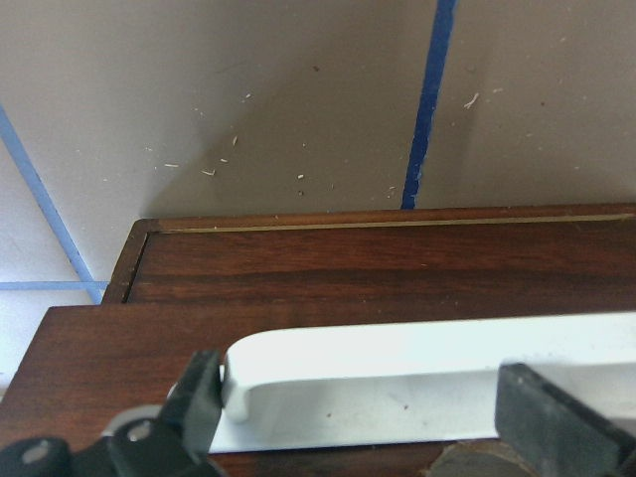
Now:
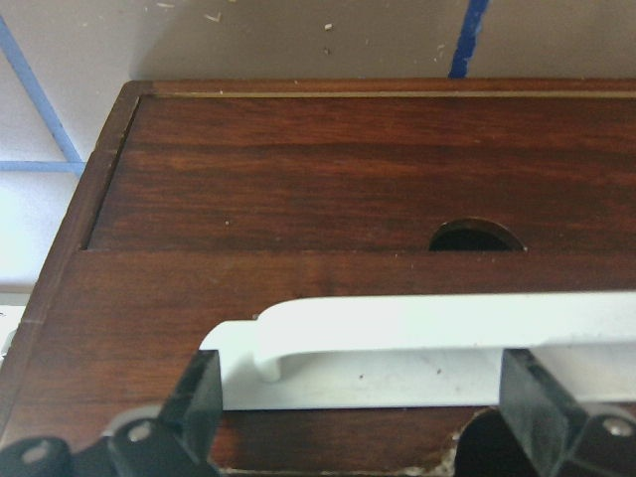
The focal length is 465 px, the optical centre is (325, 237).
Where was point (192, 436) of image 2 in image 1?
on the gripper
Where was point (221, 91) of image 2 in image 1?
[215, 227]
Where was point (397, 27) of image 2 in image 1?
[355, 175]
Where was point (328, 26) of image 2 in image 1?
[300, 176]
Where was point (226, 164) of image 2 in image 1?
[219, 291]
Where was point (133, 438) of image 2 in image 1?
on the gripper
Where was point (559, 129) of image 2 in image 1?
[490, 252]
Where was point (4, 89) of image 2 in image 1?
[33, 227]
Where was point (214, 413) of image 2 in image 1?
on the gripper
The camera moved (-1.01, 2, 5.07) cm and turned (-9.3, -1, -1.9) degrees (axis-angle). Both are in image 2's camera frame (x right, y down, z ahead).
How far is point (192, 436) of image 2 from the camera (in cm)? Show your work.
Match in image 1: it moves with the camera, so can't triangulate
Depth by eye: about 11.3 cm
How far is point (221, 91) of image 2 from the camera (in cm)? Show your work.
Match in image 1: (215, 227)
Lens distortion: small
Corrected for the turn = (215, 227) rotated by (9.3, 1, 1.9) degrees = (223, 147)
Shift in y = 147 - 91 = 56 px
Pixels from centre = 147 - 237 = -90 px
Depth = (focal length * move down - pixels from centre * move ahead) / shift = (465 * 2 - (-90) * 5.07) / 56 = (930 - (-456.3)) / 56 = 1386.3 / 56 = 24.8 cm
